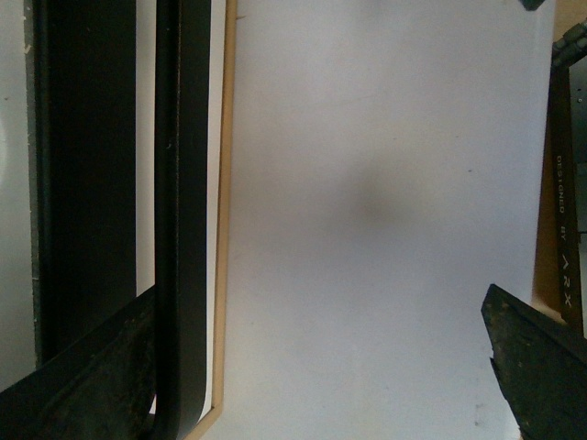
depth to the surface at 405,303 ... 23.4 centimetres
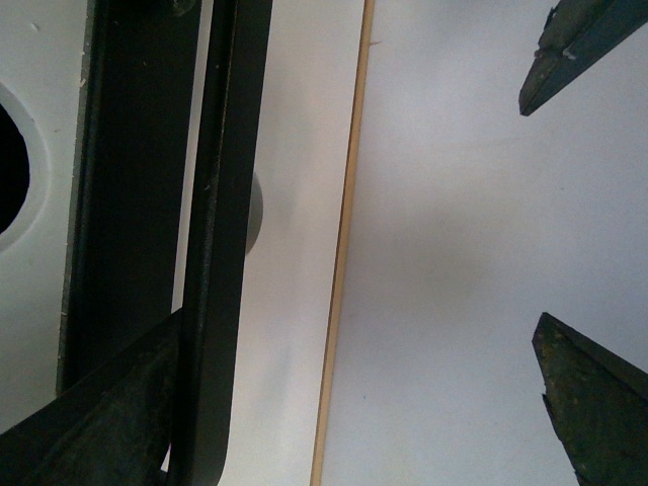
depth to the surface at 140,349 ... 8.1 centimetres
